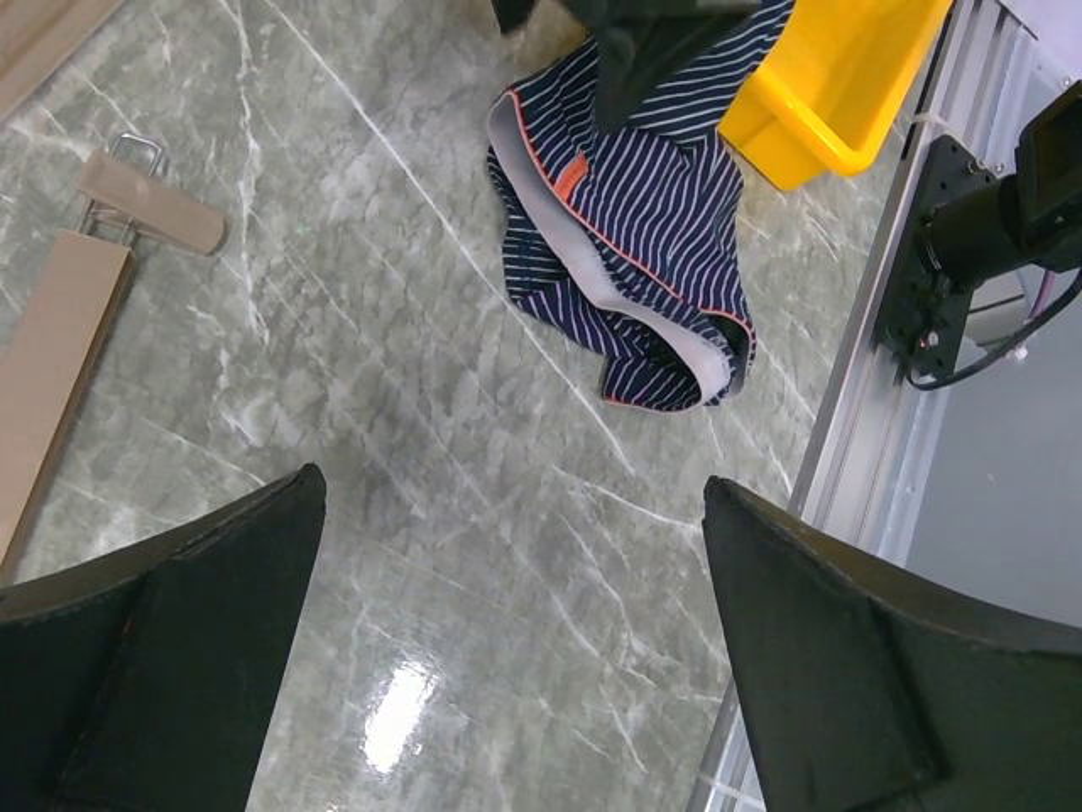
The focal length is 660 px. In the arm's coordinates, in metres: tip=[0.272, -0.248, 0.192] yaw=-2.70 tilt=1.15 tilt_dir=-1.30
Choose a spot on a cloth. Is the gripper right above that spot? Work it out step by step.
Cloth: pixel (621, 219)
Spot straight below the gripper: (389, 529)
Gap right in the picture ≈ 0.111 m
Gap up in the picture ≈ 0.171 m
Picture right, in the arm's axes = (cos(yaw), sin(yaw)) = (cos(-2.70), sin(-2.70)) = (-0.904, -0.427)
Picture up, in the arm's axes = (-sin(yaw), cos(yaw)) = (0.427, -0.904)
Move = gap right · picture right + gap up · picture up = 0.111 · (-0.904, -0.427) + 0.171 · (0.427, -0.904) = (-0.027, -0.202) m
New position = tip + move = (0.272, -0.248) + (-0.027, -0.202) = (0.245, -0.450) m
Length of the move = √((-0.027)² + (-0.202)²) = 0.204 m
Lined up (within 0.02 m)? 0.204 ≥ 0.02, so no
